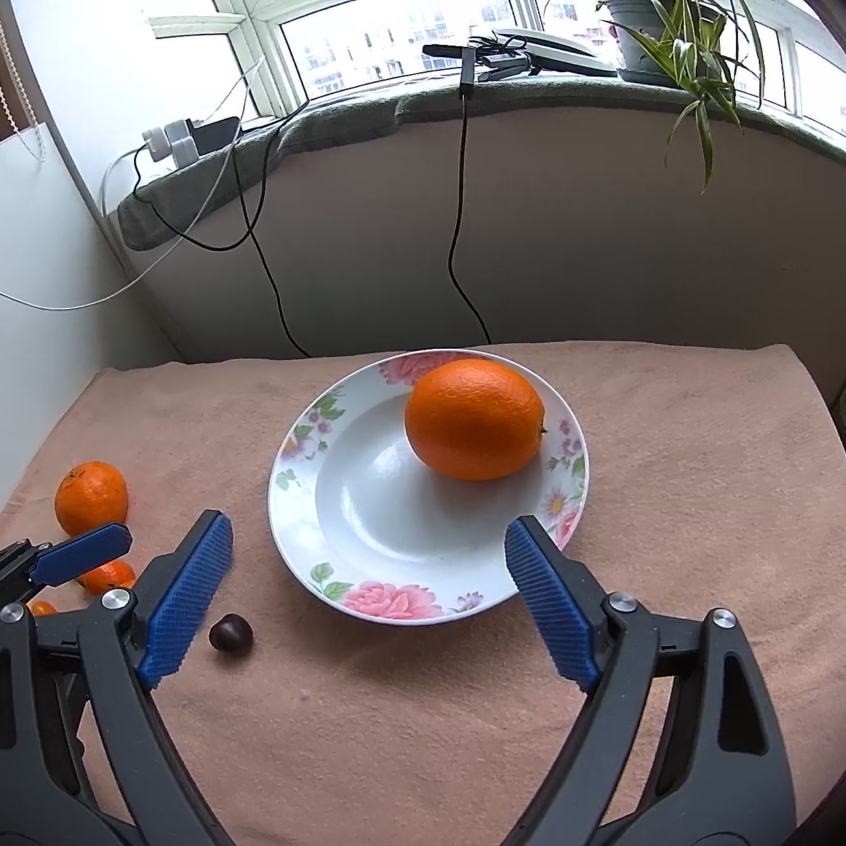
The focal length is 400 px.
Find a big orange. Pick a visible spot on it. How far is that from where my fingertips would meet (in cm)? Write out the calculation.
Where the fingertips would meet: at (368, 521), depth ≈ 12.9 cm
Big orange: at (473, 418), depth ≈ 18.4 cm
Ahead = object depth - fingertip depth = 18.4 - 12.9 = 5.5 cm
Right of the fingertips ≈ 5.0 cm
Down from the fingertips ≈ -3.3 cm
Straight-line distance = √(ahead² + right² + down²) = √(5.5² + 5.0² + (-3.3)²) = 8.1 cm
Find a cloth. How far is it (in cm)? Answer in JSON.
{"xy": [350, 729], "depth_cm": 14.8}
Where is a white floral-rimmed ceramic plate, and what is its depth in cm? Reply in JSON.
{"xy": [394, 541], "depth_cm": 21.6}
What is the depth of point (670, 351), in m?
0.24
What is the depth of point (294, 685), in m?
0.17
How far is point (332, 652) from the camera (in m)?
0.18
